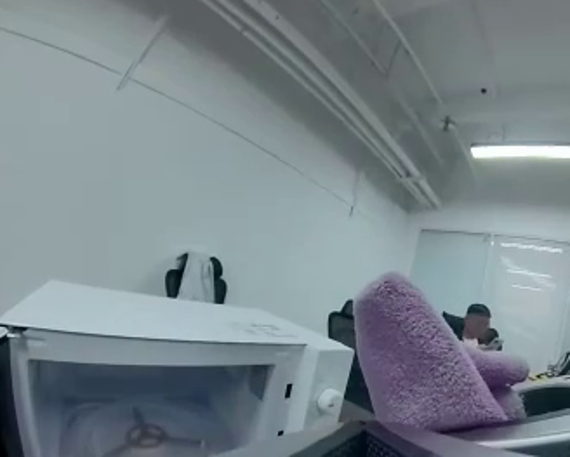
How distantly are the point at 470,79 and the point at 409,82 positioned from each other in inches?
27.66

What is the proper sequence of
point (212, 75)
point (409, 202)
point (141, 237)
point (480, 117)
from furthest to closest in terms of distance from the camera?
1. point (409, 202)
2. point (480, 117)
3. point (212, 75)
4. point (141, 237)

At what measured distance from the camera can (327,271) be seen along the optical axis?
9.369ft

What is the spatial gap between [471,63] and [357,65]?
4.054ft

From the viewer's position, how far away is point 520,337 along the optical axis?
215.5 centimetres

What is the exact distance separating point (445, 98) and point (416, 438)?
382.8 cm

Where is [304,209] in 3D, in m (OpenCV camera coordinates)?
(0.194, -0.194, 2.694)

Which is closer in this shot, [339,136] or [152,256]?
[152,256]

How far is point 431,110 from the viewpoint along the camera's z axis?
305.2cm

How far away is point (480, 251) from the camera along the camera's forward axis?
115.39 inches

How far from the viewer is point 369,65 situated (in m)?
2.626

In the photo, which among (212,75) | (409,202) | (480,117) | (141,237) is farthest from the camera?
(409,202)

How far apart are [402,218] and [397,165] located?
1.184 meters

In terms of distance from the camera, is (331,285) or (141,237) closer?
(141,237)

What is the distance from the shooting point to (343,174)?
3.050 meters

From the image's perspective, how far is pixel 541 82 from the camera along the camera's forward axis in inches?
76.02

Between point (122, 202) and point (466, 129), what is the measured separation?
12.140 ft

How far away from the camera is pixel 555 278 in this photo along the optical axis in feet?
6.824

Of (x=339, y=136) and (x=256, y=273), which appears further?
(x=339, y=136)

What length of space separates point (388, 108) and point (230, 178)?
2.125 metres

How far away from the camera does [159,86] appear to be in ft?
6.208

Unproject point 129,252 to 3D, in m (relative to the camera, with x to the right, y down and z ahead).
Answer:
(-1.045, 0.122, 1.747)

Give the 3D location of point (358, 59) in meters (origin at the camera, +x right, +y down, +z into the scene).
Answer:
(0.671, -1.818, 2.617)
